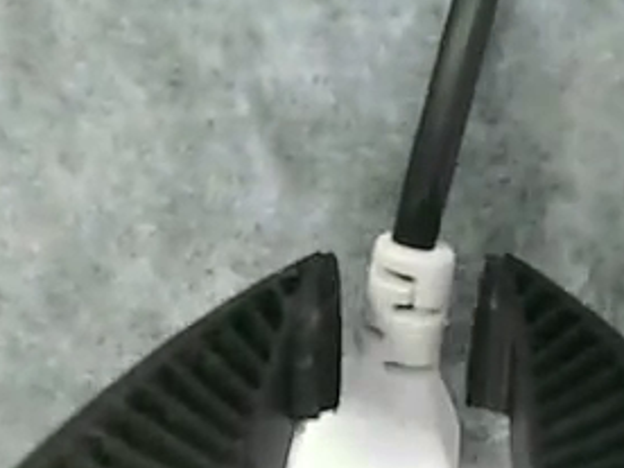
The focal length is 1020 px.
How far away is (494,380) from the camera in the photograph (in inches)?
4.47

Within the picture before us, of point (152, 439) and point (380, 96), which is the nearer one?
point (152, 439)

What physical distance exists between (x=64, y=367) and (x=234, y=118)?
41 millimetres

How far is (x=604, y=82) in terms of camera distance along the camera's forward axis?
0.121 m

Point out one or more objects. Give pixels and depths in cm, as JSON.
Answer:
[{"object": "white two-prong plug", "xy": [380, 439], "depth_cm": 13.0}]

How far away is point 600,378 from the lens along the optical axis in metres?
0.104

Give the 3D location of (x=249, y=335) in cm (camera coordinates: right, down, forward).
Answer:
(-0.7, 1.1, 11.4)

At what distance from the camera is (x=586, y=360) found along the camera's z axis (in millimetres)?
106

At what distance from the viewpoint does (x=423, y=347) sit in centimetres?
12.3

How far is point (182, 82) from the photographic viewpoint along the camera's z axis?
12.5cm

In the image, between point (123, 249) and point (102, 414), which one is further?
point (123, 249)

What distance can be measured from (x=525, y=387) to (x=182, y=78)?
0.181 ft

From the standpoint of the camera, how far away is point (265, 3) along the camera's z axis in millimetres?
121

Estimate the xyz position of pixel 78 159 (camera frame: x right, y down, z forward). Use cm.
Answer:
(-2.9, -0.9, 13.0)

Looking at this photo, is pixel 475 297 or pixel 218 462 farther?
pixel 475 297

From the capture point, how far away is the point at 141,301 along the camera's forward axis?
13.6cm

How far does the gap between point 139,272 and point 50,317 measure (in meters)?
0.013

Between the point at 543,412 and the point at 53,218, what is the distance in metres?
0.067
